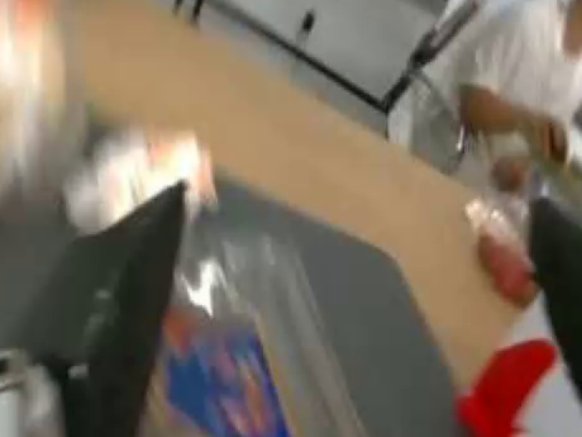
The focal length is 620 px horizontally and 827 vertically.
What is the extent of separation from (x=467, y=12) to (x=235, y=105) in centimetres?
174.9

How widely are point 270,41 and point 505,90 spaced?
149.8 centimetres

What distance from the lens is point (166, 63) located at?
593mm

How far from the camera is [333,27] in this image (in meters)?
3.335

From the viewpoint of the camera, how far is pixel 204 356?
0.322 metres

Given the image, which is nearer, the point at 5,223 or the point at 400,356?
the point at 5,223

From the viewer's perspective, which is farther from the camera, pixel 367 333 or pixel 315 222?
pixel 315 222

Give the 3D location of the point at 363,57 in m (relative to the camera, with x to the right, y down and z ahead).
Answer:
(0.413, -0.677, 3.459)

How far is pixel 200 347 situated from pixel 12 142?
0.119m

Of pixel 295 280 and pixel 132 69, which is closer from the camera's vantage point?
pixel 295 280

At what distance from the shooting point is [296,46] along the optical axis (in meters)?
3.320

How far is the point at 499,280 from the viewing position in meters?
0.672

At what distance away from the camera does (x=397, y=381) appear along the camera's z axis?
16.28 inches

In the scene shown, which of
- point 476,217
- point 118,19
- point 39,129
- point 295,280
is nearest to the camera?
point 39,129

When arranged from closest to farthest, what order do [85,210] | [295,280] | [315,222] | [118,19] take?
1. [85,210]
2. [295,280]
3. [315,222]
4. [118,19]

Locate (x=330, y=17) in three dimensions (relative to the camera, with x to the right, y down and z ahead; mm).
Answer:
(217, -807, 3303)

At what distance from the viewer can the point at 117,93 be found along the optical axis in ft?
1.614

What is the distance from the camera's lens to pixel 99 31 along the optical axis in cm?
55.9

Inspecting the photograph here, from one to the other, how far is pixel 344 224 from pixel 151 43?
23.5 cm

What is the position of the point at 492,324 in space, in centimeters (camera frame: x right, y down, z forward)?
(19.3, 7.6, 58.0)

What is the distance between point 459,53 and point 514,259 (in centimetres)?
158.7

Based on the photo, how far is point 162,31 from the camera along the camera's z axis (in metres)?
0.649

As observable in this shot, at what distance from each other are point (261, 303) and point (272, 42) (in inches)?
116.05
